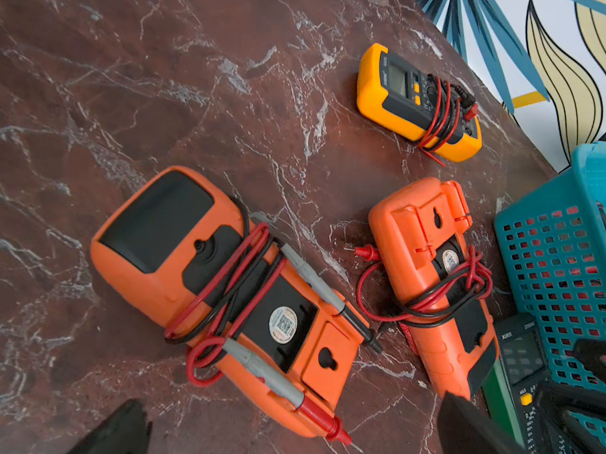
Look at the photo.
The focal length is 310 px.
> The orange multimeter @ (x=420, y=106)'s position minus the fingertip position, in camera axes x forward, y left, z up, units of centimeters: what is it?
(19.3, -11.9, 16.5)
